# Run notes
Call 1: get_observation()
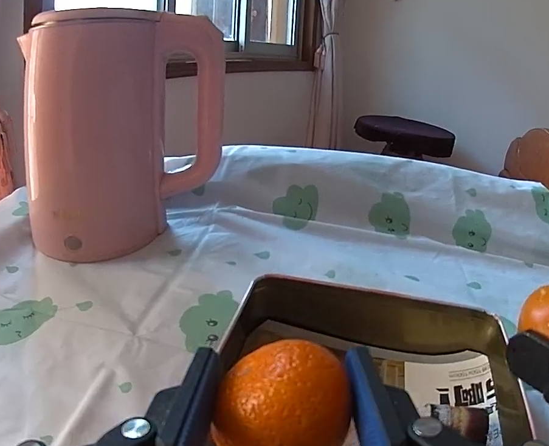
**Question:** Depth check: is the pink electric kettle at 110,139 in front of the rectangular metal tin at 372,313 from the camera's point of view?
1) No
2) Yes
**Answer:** 1

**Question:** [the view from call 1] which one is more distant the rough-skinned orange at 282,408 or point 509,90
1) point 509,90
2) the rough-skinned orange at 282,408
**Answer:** 1

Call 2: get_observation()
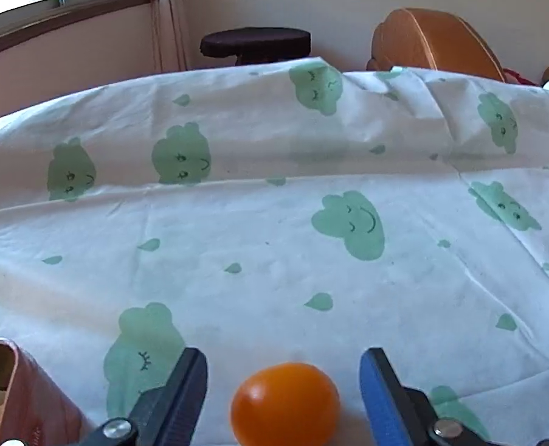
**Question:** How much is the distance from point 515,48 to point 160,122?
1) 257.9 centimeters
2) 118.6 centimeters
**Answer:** 1

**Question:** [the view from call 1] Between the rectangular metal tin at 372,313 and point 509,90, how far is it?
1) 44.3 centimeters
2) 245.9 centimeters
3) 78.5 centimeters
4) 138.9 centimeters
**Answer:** 2

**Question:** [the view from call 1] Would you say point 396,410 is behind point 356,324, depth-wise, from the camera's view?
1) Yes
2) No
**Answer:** 2

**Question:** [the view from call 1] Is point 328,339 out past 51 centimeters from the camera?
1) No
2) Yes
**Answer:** 1

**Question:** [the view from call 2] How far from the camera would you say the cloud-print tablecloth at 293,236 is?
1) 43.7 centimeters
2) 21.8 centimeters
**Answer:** 2

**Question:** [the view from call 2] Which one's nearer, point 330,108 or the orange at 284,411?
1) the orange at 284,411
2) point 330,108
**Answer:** 1

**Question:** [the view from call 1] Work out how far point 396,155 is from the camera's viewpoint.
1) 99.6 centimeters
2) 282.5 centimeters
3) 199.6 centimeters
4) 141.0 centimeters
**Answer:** 3

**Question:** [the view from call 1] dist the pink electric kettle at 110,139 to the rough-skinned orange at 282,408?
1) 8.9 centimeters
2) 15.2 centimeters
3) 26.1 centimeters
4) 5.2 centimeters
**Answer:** 3

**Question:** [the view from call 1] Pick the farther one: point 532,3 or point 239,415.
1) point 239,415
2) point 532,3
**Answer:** 2

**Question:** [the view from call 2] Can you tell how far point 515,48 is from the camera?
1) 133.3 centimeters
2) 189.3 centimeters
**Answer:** 2

